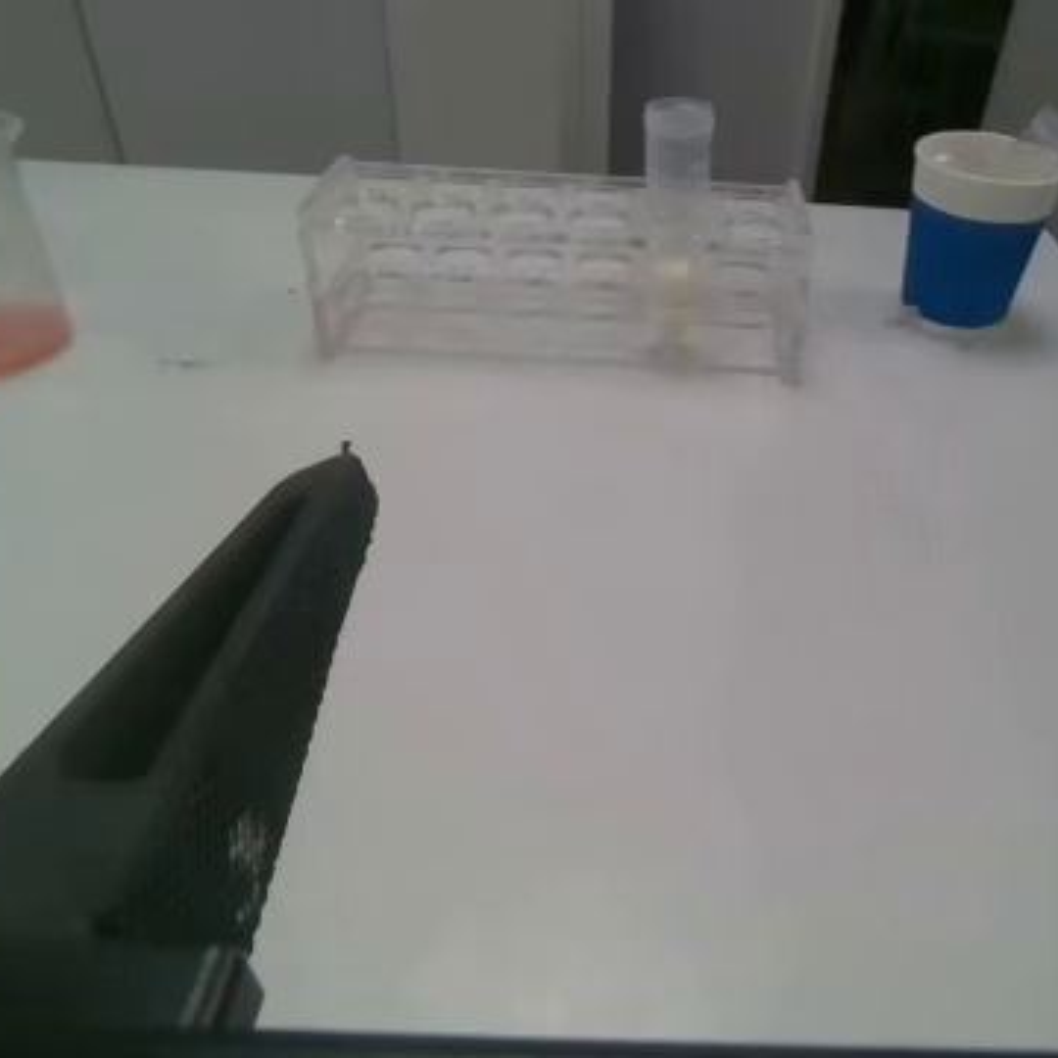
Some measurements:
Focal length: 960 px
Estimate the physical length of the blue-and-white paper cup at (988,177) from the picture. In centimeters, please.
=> 10.2
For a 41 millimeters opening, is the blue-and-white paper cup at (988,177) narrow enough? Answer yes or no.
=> No
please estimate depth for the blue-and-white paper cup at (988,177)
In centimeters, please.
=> 46.0
